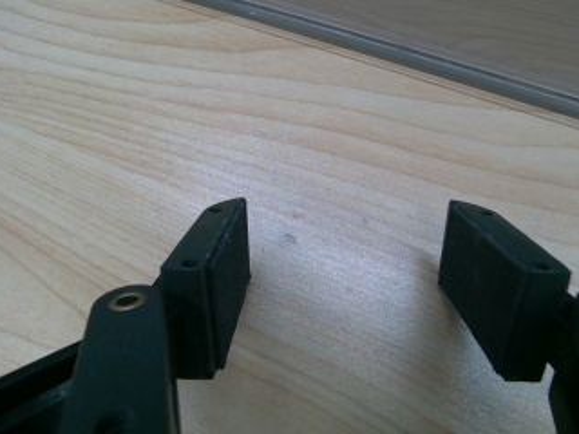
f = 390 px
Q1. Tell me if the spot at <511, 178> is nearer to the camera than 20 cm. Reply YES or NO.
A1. YES.

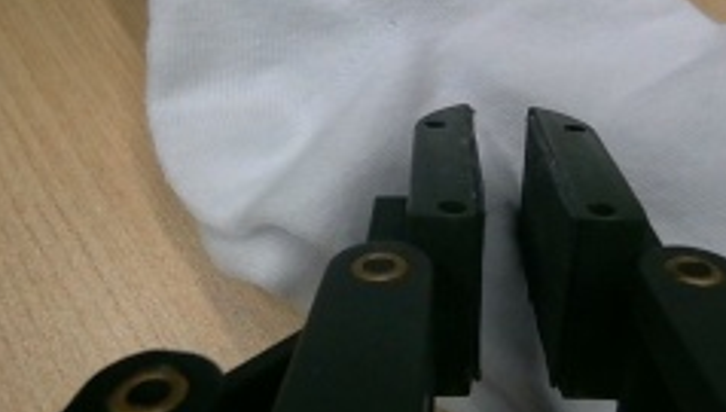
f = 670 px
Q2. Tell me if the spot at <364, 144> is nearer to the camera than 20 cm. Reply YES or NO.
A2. YES.

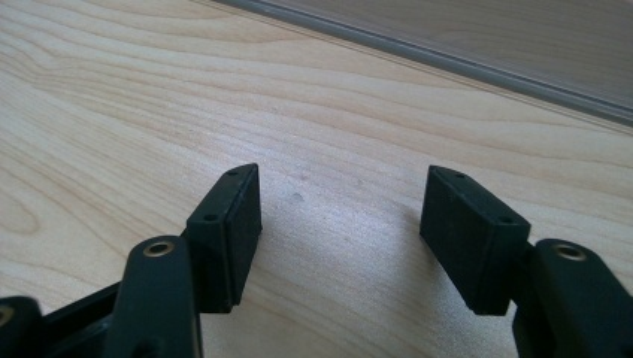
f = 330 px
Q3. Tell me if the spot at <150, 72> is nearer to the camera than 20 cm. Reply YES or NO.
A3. YES.

